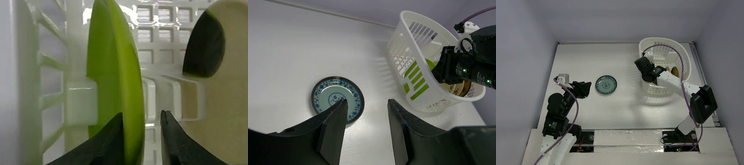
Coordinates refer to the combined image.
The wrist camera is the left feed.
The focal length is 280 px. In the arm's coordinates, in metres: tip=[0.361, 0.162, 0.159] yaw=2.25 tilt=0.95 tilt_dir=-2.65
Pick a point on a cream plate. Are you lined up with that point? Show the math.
Cream plate: pixel (243, 108)
Where the gripper would land if lowered vertically: (143, 118)
Offset right in the picture ≈ 0.084 m
Offset up in the picture ≈ 0.002 m
Picture right, in the arm's axes = (cos(yaw), sin(yaw)) = (cos(2.25), sin(2.25)) = (-0.628, 0.778)
Picture up, in the arm's axes = (-sin(yaw), cos(yaw)) = (-0.778, -0.628)
Move = offset right × picture right + offset up × picture up = 0.084 × (-0.628, 0.778) + 0.002 × (-0.778, -0.628) = (-0.054, 0.064) m
Goal = tip + move = (0.361, 0.162) + (-0.054, 0.064) = (0.307, 0.226) m
Length of the move = √((-0.054)² + 0.064²) = 0.084 m
Lined up (within 0.02 m)? 0.084 ≥ 0.02, so no
